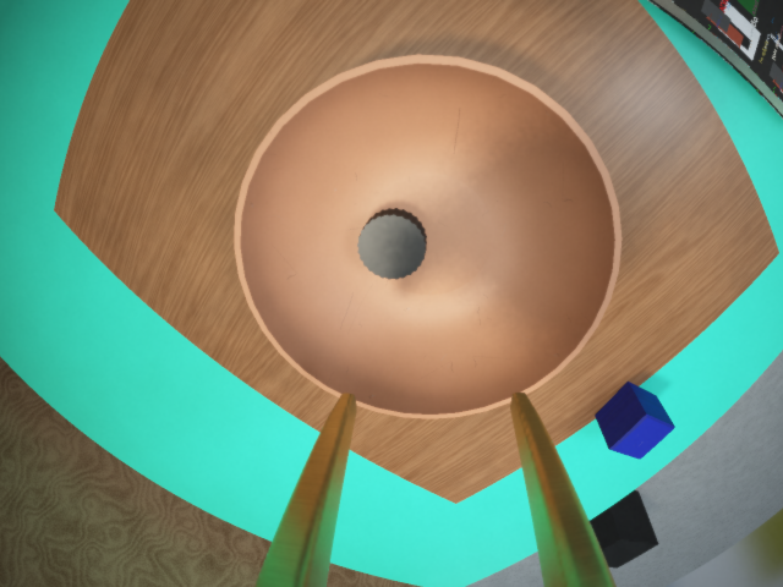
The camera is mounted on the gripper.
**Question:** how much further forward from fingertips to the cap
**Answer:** ~52 mm

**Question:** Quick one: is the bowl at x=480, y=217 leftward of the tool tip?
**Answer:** no

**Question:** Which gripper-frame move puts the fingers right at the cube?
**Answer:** 122 mm right, 60 mm down and 36 mm forward

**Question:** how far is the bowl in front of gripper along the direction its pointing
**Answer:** ~63 mm

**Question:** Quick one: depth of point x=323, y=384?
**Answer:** ~165 mm

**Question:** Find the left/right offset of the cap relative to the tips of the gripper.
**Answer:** 17 mm left

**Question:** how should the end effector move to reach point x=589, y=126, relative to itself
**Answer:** 72 mm right, 98 mm up and 66 mm forward

